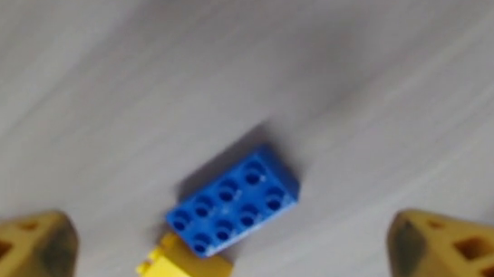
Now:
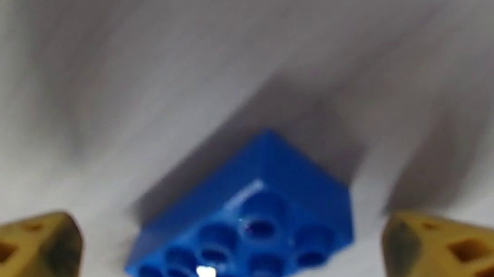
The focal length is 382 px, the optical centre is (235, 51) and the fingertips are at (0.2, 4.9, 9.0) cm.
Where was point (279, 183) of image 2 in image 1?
[264, 160]
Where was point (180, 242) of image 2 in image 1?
[207, 191]
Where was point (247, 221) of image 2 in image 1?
[246, 174]
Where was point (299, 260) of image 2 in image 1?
[267, 204]
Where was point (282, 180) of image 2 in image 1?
[266, 161]
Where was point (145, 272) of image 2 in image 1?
[179, 213]
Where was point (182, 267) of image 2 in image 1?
[205, 205]
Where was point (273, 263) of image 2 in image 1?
[253, 208]
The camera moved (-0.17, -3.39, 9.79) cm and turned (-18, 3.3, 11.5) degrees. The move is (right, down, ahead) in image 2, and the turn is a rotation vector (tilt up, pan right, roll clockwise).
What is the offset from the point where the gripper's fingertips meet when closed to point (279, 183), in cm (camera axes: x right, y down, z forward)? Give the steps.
Match in image 1: (264, 160)
Lens distortion: small
With the camera's turn undone = (264, 160) rotated by (18, -3.3, -11.5) degrees = (250, 32)
Disparity in y = 32 − 183 = -151 px
Pixels from centre = 32 − 51 = -19 px
Depth = (focal length × move down − pixels from centre × move ahead) / disparity = (382 × (-3.39) − (-19) × 9.79) / (-151) = (-1294.98 − (-186.01)) / (-151) = -1108.97 / (-151) = 7.3 cm
Right of the camera = (x − centre x) × depth / focal length = (279 − 235) × 7.3 / 382 = 0.8 cm
Down from the camera = (y − centre y) × depth / focal length = (183 − 51) × 7.3 / 382 = 2.5 cm
From the fingertips = (right, down, depth) − fingertips = (0.8, 2.5, 7.3) − (0.2, 4.9, 9.0) = (0.6, -2.4, -1.7) cm
Between the fingers? no
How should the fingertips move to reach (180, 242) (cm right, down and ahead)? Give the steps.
Match in image 1: (207, 191)
Lens distortion: small
With the camera's turn undone = (207, 191) rotated by (18, -3.3, -11.5) degrees = (202, 71)
Disparity in y = 71 − 242 = -171 px
Pixels from centre = 71 − 51 = 20 px
Depth = (focal length × move down − pixels from centre × move ahead) / disparity = (382 × (-3.39) − 20 × 9.79) / (-171) = (-1294.98 − 195.8) / (-171) = -1490.78 / (-171) = 8.7 cm
Right of the camera ≈ -1.4 cm
Down from the camera ≈ 4.9 cm
From the fingertips = (right, down, depth) − fingertips = (-1.4, 4.9, 8.7) − (0.2, 4.9, 9.0) = (-1.6, 0.0, -0.3) cm
Between the fingers? yes
